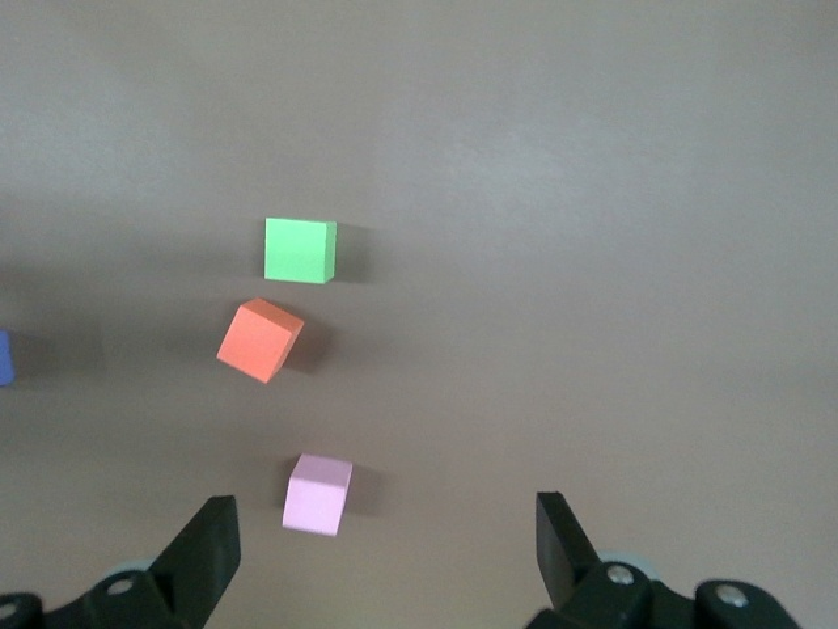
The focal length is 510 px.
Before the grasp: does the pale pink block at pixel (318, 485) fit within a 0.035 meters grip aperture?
No.

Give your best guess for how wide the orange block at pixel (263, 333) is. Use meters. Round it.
~0.06 meters.

